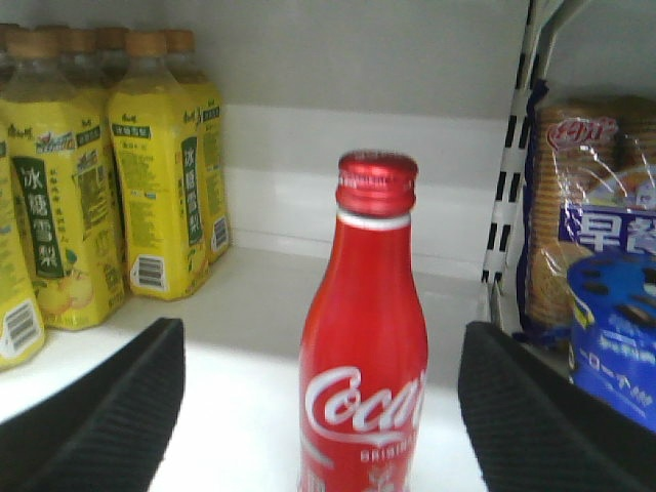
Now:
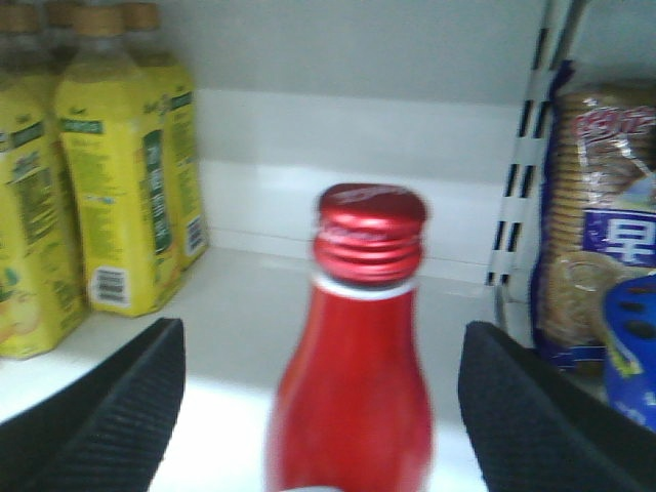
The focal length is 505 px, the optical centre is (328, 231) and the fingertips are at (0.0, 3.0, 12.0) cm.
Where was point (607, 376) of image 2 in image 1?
[573, 334]
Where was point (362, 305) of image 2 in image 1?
[372, 234]
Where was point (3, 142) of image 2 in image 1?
[71, 141]
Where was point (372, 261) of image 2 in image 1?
[380, 200]
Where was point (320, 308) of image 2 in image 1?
[342, 237]
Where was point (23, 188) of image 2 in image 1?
[84, 181]
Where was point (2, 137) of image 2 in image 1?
[70, 137]
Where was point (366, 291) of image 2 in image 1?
[375, 223]
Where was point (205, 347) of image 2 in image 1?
[232, 326]
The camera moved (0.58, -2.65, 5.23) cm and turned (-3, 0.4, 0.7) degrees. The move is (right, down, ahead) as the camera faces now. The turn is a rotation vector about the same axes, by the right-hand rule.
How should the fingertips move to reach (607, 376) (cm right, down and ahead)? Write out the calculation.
In image 1: (573, 334)
Lens distortion: small
Corrected for the turn = (573, 334) rotated by (3, -0.4, -0.7) degrees = (568, 303)
Shift in y = 303 - 376 = -73 px
Pixels from centre = 303 - 231 = 72 px
Depth = (focal length * move down - pixels from centre * move ahead) / shift = (505 * (-2.65) - 72 * 5.23) / (-73) = (-1338.25 - 376.56) / (-73) = -1714.81 / (-73) = 23.5 cm
Right of the camera ~ 12.8 cm
Down from the camera ~ 6.7 cm
Offset = (right, down, depth) - fingertips = (12.8, 6.7, 23.5) - (0.0, 3.0, 12.0) = (12.8, 3.7, 11.5) cm
Between the fingers? no
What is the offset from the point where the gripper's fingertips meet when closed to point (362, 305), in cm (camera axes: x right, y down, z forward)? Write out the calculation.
In image 1: (372, 234)
Lens distortion: small
Corrected for the turn = (372, 234) rotated by (3, -0.4, -0.7) degrees = (368, 207)
Shift in y = 207 - 305 = -98 px
Pixels from centre = 207 - 231 = -24 px
Depth = (focal length * move down - pixels from centre * move ahead) / shift = (505 * (-2.65) - (-24) * 5.23) / (-98) = (-1338.25 - (-125.52)) / (-98) = -1212.73 / (-98) = 12.4 cm
Right of the camera = (x - centre x) * depth / focal length = (362 - 328) * 12.4 / 505 = 0.8 cm
Down from the camera = (y - centre y) * depth / focal length = (305 - 231) * 12.4 / 505 = 1.8 cm
Offset = (right, down, depth) - fingertips = (0.8, 1.8, 12.4) - (0.0, 3.0, 12.0) = (0.8, -1.2, 0.4) cm
Between the fingers? maybe
